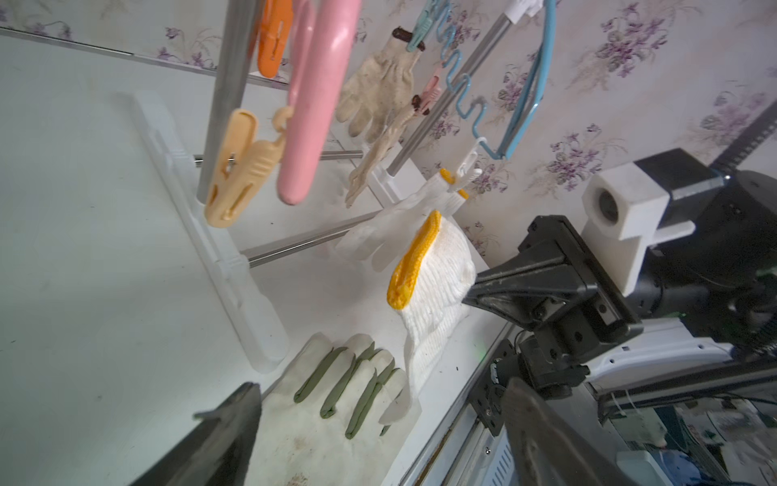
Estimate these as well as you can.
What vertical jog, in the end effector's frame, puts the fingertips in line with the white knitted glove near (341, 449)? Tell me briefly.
Go 23.8 cm down.

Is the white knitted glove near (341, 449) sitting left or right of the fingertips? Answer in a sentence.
Aligning the TCP with the white knitted glove near (341, 449) requires a shift to the left.

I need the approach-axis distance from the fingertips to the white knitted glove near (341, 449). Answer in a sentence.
In the gripper's forward direction, the gap from the tips to the white knitted glove near (341, 449) measures 10.6 cm.

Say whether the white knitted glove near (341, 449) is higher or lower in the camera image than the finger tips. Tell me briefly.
The white knitted glove near (341, 449) is lower in the camera image.

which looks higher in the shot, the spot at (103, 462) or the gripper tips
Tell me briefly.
The gripper tips are higher in the shot.

